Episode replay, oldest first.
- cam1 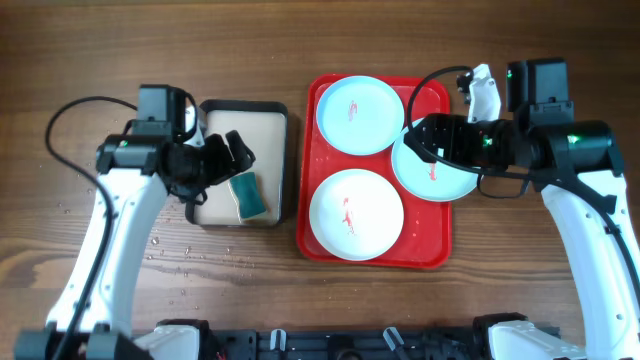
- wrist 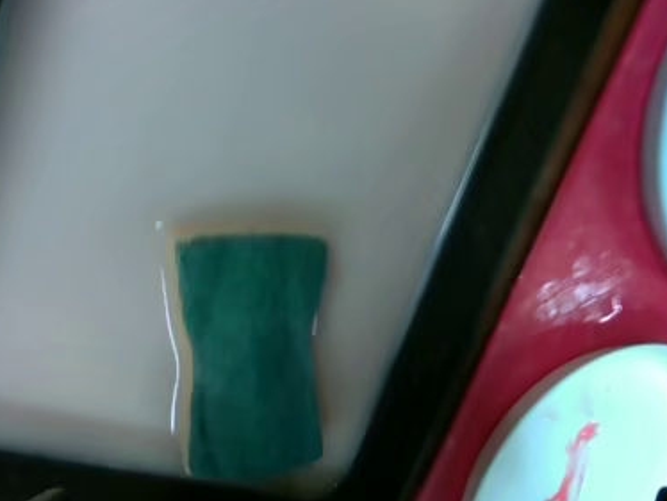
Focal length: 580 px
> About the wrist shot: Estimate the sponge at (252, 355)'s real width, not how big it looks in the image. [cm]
Roughly 5.4 cm
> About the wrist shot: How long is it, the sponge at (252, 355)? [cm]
Roughly 10.2 cm
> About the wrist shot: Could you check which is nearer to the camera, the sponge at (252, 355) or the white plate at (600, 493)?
The sponge
